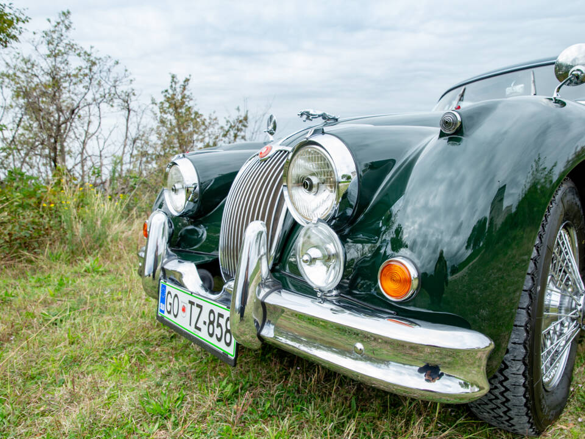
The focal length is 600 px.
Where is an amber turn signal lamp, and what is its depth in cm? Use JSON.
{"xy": [398, 278], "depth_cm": 126.1}
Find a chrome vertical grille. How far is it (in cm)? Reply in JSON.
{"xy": [252, 207], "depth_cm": 167.5}
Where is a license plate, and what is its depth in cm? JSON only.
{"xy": [197, 321], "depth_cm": 160.9}
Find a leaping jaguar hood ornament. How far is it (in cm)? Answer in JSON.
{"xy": [317, 115], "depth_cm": 190.4}
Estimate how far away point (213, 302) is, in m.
1.547
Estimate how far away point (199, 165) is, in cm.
195.1
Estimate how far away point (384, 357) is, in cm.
121.8
